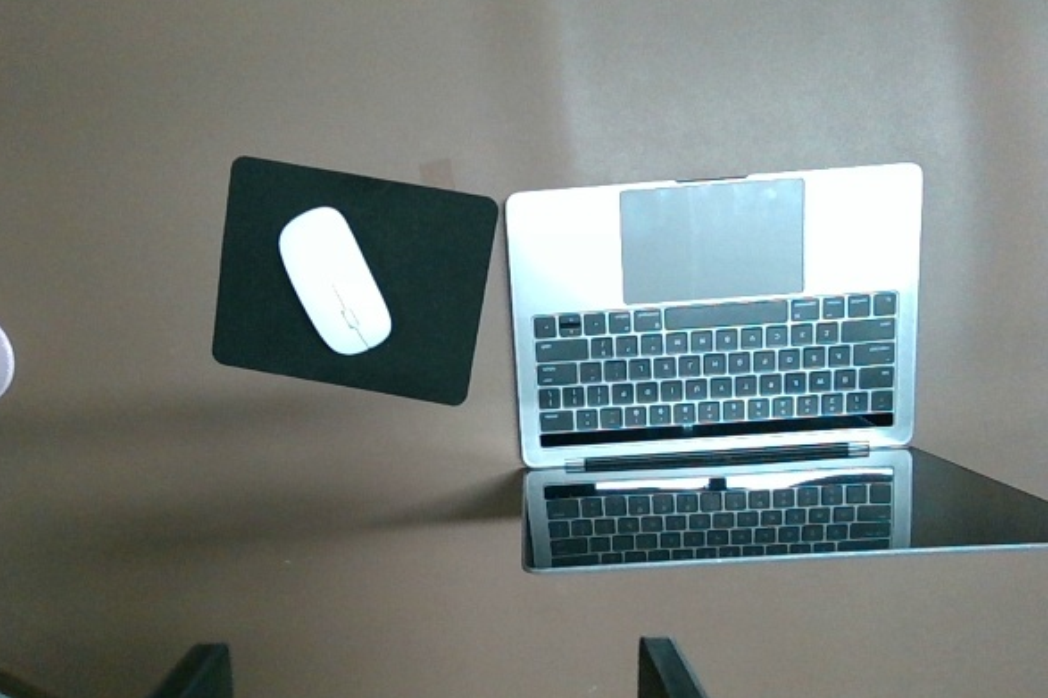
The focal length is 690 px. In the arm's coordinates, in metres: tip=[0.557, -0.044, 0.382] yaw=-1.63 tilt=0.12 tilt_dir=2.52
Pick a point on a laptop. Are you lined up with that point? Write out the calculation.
Laptop: pixel (716, 329)
Where the gripper would land: (499, 382)
Error right in the picture ≈ 0.166 m
Error up in the picture ≈ 0.041 m
Picture right, in the arm's axes = (cos(yaw), sin(yaw)) = (cos(-1.63), sin(-1.63)) = (-0.059, -0.998)
Picture up, in the arm's axes = (-sin(yaw), cos(yaw)) = (0.998, -0.059)
Move = error right × picture right + error up × picture up = 0.166 × (-0.059, -0.998) + 0.041 × (0.998, -0.059) = (0.031, -0.168) m
Target = tip + move = (0.557, -0.044) + (0.031, -0.168) = (0.588, -0.212) m
Length of the move = √(0.031² + (-0.168)²) = 0.171 m
Lined up (within 0.02 m)? 0.171 ≥ 0.02, so no
